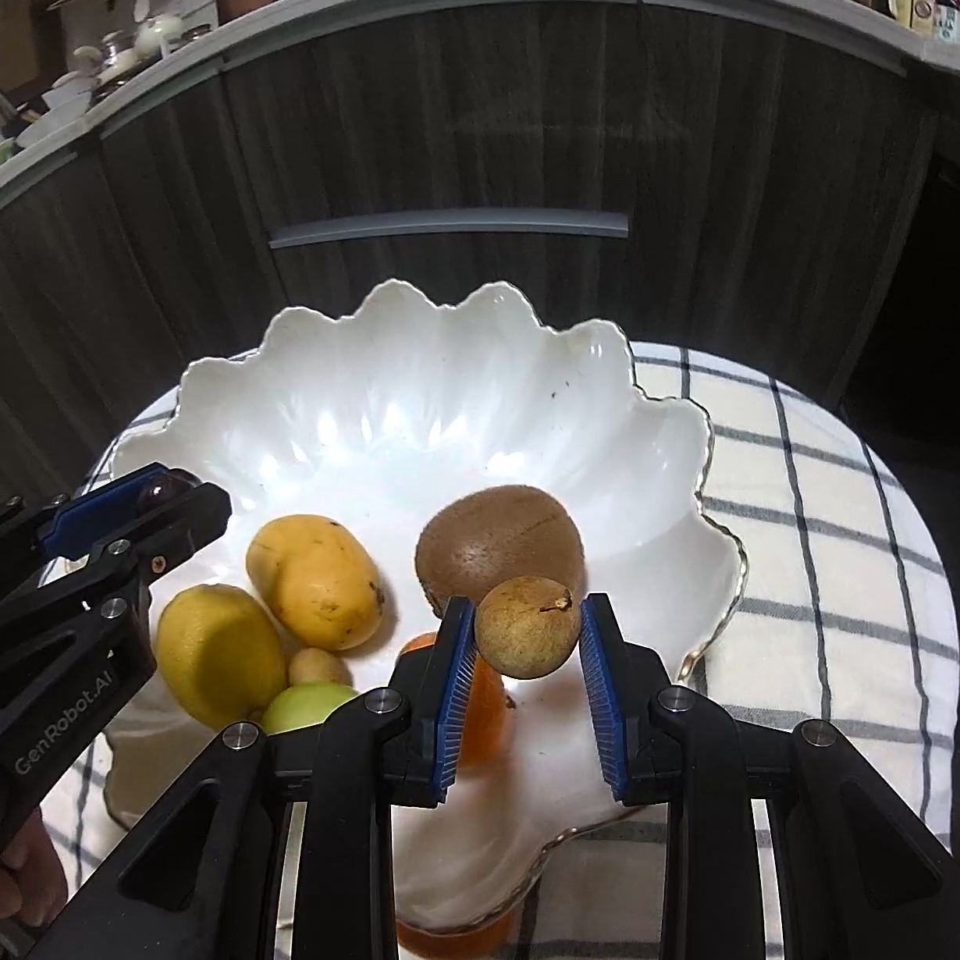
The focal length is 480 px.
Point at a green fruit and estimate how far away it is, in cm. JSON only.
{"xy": [305, 707], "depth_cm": 12.9}
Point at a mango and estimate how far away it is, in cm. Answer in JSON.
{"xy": [315, 581], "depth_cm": 16.9}
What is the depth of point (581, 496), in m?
0.217
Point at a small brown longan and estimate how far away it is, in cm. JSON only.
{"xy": [527, 628], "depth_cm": 11.1}
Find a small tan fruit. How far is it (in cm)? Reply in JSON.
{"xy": [315, 665], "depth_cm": 15.9}
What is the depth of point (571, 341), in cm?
22.1
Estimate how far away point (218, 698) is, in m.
0.131
